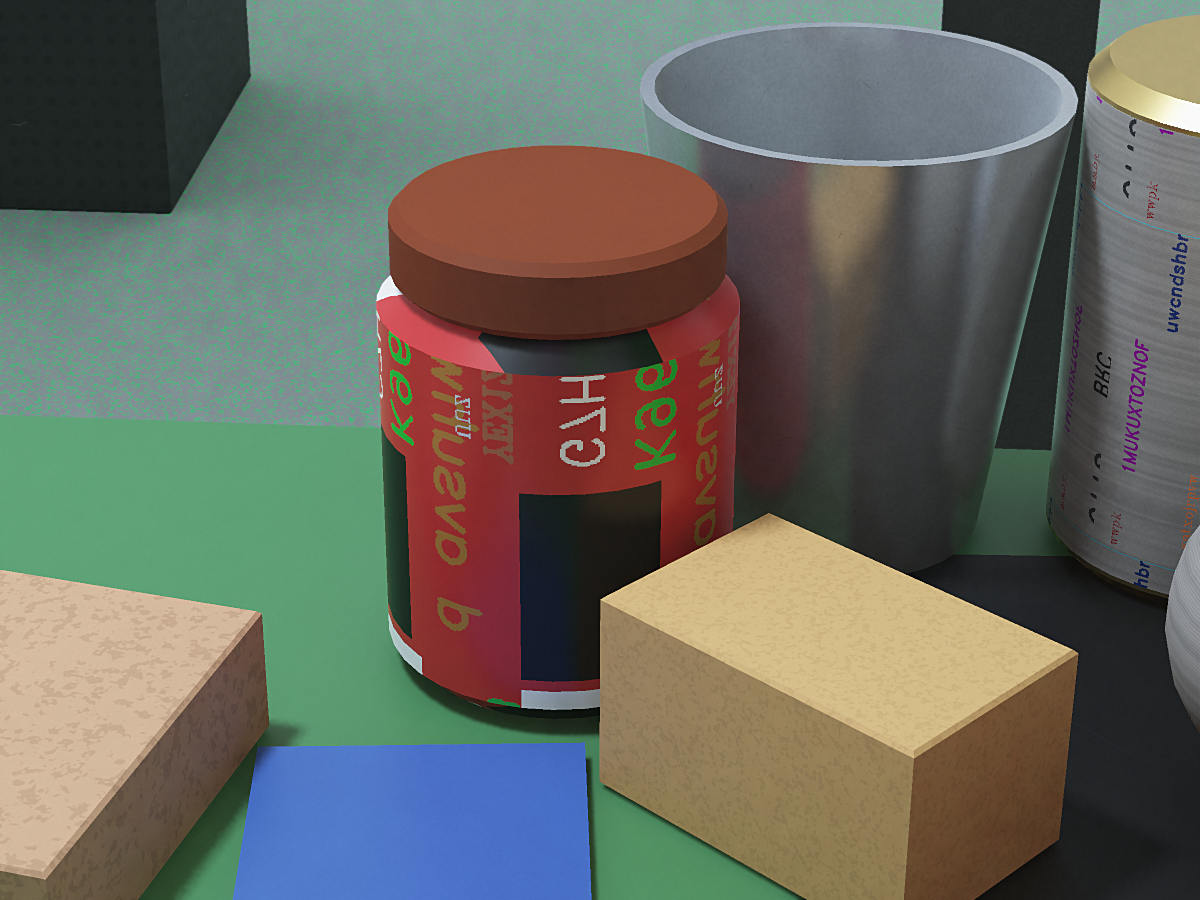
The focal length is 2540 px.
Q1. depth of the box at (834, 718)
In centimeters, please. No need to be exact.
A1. roughly 42 centimetres

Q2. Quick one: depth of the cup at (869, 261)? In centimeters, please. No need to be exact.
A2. roughly 50 centimetres

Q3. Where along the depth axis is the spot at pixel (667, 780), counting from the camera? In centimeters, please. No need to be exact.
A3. roughly 46 centimetres

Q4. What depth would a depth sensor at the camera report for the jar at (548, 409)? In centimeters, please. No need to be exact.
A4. roughly 46 centimetres

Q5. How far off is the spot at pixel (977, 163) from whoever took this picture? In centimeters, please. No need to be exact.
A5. roughly 49 centimetres

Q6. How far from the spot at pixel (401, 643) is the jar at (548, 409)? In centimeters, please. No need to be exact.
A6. roughly 7 centimetres

